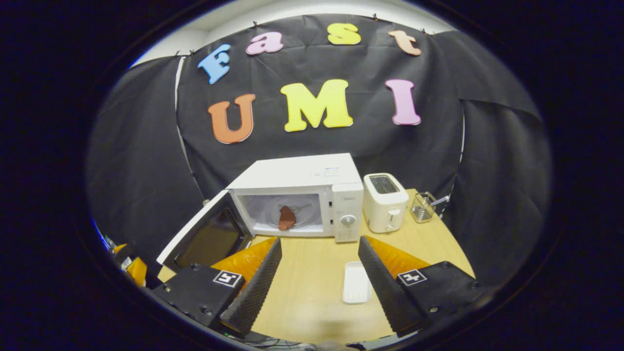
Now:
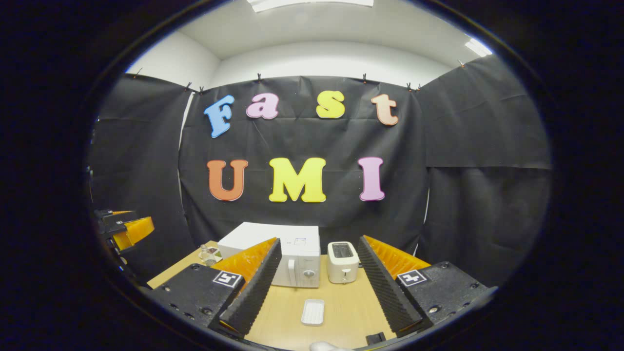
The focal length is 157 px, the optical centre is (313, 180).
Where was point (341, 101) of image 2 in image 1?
[355, 31]
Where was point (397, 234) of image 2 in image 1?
[435, 168]
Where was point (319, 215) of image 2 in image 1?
[347, 141]
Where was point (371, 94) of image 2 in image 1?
[387, 29]
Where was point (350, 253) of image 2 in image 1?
[394, 188]
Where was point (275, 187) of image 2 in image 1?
[291, 115]
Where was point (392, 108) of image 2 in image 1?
[412, 42]
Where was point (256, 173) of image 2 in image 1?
[266, 104]
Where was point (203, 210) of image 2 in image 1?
[211, 162]
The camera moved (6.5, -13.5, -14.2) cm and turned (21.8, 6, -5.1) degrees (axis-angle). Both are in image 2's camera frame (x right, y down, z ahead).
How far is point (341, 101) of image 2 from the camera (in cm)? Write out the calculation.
Same point in image 1: (355, 31)
Lens distortion: too large to triangulate
Depth by eye ≈ 97.9 cm
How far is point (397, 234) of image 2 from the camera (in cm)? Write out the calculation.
Same point in image 1: (435, 168)
Lens distortion: too large to triangulate
Depth by eye ≈ 95.5 cm
